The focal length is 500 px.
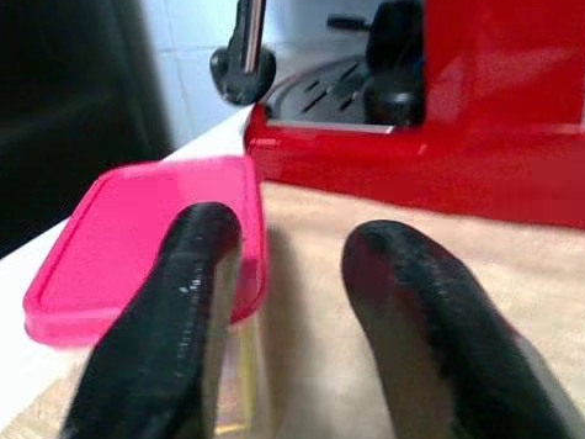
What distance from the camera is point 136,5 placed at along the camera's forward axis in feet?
1.77

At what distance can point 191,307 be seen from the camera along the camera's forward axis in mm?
66

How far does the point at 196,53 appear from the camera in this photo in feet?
1.82

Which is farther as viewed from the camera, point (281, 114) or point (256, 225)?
point (281, 114)

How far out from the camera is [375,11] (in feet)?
1.44

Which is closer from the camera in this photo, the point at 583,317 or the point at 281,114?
the point at 583,317

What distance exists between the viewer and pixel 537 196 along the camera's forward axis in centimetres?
23.4

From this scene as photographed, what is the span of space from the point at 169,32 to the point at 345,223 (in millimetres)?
401

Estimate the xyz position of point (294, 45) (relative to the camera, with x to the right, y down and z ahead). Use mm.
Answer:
(1, -176, 493)

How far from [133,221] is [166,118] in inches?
18.04

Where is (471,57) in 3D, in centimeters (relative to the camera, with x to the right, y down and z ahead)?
(7.7, -7.0, 21.8)

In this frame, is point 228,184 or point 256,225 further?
point 228,184

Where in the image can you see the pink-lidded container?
(152, 249)

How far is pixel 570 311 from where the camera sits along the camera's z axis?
196mm

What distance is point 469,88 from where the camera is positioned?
0.738 ft

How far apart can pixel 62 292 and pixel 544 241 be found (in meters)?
0.20

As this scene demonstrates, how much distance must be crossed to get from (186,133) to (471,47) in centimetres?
45.8

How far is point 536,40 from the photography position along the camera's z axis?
20.4cm
